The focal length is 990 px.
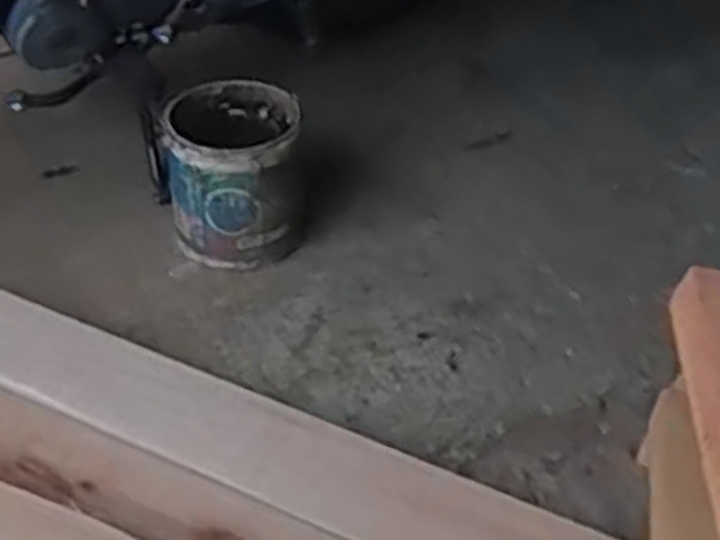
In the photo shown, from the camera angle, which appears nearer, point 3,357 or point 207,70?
point 3,357

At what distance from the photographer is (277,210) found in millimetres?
1262

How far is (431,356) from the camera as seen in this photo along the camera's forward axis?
121.7 cm

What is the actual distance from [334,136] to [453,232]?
21.1 cm

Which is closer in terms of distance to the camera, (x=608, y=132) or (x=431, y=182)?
(x=431, y=182)

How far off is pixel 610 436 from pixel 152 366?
0.528m

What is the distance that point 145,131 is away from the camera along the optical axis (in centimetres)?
140.4

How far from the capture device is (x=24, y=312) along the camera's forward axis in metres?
1.091

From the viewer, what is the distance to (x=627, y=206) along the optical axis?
4.885ft

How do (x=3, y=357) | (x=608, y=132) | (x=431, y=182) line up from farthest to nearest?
(x=608, y=132), (x=431, y=182), (x=3, y=357)

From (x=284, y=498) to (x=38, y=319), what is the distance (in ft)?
1.136

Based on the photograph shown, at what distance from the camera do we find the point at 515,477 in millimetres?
1098

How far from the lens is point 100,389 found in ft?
3.379

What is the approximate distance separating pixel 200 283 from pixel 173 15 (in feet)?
1.284

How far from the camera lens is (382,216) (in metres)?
1.345

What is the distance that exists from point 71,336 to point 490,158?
711 millimetres

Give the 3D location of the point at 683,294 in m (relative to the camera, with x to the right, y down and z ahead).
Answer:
(0.256, 0.019, 0.793)

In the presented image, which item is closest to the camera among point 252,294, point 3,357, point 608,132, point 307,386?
point 3,357

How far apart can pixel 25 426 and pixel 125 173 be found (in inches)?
20.36

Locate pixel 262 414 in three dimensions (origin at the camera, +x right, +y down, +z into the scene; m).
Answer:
(-0.104, 0.155, 1.055)

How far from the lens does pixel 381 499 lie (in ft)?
3.244

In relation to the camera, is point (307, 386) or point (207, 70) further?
point (207, 70)

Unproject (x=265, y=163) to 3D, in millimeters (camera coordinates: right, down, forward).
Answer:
(-117, -131, 1218)
